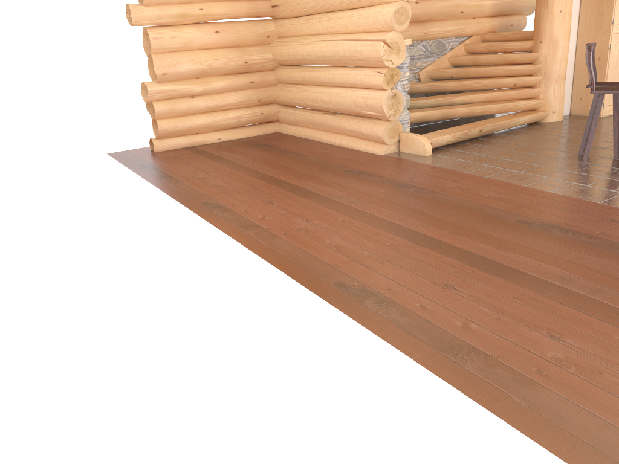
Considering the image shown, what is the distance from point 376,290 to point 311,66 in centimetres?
603

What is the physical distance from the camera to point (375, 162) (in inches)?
281

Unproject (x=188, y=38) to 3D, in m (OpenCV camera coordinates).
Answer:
(-1.98, -3.16, 8.75)

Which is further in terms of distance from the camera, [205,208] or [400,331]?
[205,208]

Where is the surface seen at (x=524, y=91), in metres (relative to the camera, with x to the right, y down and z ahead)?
(3.51, -2.30, 8.76)

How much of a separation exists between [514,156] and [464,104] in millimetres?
2081

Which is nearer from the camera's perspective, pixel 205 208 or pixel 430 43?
pixel 205 208

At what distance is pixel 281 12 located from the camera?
9.21 meters

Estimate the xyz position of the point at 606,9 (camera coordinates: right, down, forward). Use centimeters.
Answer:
(472, -353, 852)

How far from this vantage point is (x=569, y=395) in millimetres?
2516

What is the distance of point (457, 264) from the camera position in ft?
13.0

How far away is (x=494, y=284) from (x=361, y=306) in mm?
939

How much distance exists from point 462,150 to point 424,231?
325 cm

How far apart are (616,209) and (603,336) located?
2.32 m

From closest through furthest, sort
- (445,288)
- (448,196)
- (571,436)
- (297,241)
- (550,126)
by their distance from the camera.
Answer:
1. (571,436)
2. (445,288)
3. (297,241)
4. (448,196)
5. (550,126)

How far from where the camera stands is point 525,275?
3721mm

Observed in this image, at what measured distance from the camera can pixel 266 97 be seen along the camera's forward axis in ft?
32.0

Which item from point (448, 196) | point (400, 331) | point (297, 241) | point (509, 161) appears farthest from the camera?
point (509, 161)

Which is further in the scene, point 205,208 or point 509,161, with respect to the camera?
point 509,161

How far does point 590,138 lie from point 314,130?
4.33m

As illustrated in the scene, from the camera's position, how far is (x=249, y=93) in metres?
9.56

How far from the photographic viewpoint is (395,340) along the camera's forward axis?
3067 mm

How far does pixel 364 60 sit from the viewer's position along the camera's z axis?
7402 millimetres
